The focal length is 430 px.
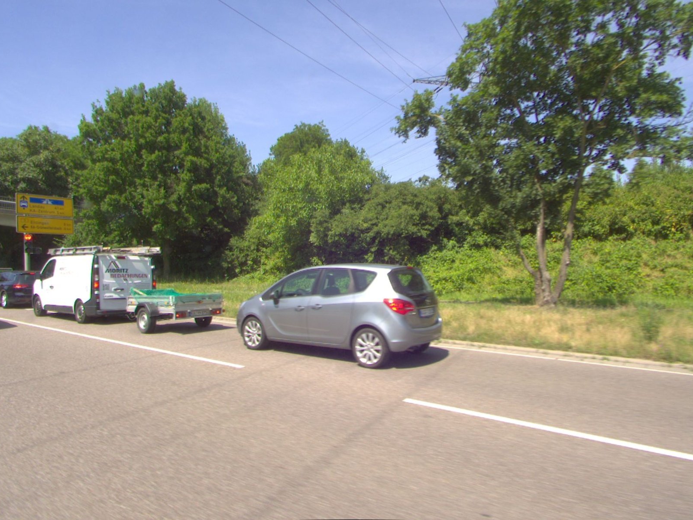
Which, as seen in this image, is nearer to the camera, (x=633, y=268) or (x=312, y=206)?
(x=633, y=268)

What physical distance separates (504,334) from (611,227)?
13854 mm

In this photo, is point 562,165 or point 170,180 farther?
point 170,180

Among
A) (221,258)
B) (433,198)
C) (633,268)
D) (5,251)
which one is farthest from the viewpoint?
(5,251)

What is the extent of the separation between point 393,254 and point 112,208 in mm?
20155

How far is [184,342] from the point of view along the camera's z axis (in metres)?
8.92

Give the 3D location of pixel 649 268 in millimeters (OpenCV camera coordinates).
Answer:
(11563, 306, 16145)

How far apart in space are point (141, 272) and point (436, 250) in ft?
45.9

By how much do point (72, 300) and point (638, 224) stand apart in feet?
70.6

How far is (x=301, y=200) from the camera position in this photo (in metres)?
24.1

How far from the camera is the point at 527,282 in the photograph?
54.4ft

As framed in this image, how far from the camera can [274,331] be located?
775 centimetres

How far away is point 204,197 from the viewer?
35382 mm

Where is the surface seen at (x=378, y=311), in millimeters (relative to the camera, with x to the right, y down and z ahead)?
(489, 760, 6504)

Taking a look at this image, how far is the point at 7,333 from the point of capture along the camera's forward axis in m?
9.99

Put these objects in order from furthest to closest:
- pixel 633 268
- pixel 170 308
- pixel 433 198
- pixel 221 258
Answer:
pixel 221 258
pixel 433 198
pixel 633 268
pixel 170 308

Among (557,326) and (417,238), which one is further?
(417,238)

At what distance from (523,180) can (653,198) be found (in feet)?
41.2

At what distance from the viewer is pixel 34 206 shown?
26774mm

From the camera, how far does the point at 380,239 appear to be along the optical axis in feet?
69.4

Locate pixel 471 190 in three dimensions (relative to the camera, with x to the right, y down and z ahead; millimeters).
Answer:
(3238, -1739, 11024)

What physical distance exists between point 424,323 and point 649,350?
395 cm

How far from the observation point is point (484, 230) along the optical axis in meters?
20.8
